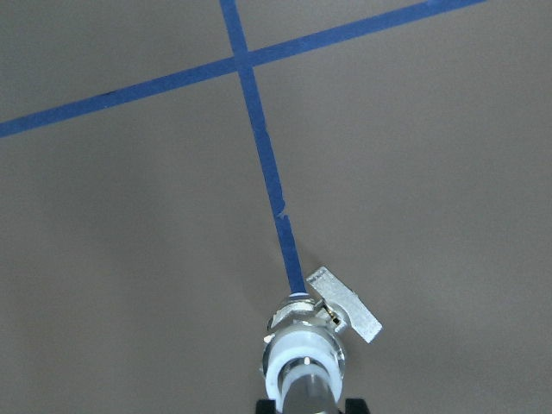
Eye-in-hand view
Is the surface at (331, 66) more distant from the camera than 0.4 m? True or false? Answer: false
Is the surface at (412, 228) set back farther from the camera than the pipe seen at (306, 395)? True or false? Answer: true
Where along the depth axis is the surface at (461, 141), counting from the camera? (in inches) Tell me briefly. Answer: From the viewpoint of this photo, the surface at (461, 141) is 10.1 in away.
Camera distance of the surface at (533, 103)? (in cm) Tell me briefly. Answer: In this image, the depth of the surface at (533, 103) is roughly 25.1 cm.
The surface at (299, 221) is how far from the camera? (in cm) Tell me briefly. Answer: The distance between the lens and the surface at (299, 221) is 26.6 cm.
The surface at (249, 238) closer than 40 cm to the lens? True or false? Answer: true
